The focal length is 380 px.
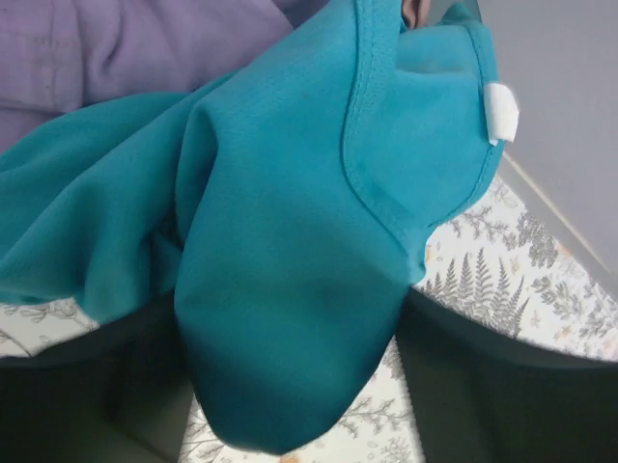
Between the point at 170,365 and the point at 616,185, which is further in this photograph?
the point at 616,185

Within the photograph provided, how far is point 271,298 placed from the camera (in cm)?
10.2

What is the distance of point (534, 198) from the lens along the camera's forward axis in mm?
384

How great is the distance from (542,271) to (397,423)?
0.736ft

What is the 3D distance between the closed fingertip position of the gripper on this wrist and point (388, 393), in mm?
238

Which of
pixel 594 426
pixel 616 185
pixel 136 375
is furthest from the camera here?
pixel 616 185

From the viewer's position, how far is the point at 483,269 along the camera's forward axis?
366mm

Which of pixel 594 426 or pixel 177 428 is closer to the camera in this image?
pixel 594 426

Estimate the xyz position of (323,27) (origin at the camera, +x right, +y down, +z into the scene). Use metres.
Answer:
(0.006, -0.059, 0.107)

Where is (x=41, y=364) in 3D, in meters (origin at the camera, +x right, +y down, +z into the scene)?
(-0.039, 0.019, 0.056)

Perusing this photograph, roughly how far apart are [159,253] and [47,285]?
0.119 ft

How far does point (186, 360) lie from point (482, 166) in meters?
0.123

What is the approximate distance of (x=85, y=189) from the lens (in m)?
0.121

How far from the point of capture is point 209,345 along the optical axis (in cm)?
10.1

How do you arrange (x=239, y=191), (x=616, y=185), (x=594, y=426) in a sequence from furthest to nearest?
(x=616, y=185) > (x=239, y=191) > (x=594, y=426)

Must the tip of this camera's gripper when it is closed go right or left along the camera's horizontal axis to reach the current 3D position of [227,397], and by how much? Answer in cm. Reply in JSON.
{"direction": "left", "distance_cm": 1.9}

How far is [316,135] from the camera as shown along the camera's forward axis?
0.105 m

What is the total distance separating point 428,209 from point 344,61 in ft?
0.182

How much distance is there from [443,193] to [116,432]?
11.7 cm

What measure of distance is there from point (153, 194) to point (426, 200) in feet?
0.300

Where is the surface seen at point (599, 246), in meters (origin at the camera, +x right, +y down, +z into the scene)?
(0.335, 0.013, 0.421)

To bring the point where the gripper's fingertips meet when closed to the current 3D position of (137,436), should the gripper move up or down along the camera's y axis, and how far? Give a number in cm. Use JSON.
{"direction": "down", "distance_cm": 2.4}

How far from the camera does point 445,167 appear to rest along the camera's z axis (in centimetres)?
13.1

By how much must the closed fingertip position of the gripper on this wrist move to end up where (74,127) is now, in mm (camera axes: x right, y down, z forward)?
(-92, -62, 6)

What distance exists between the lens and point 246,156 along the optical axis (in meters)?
0.099

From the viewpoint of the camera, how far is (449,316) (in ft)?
0.320
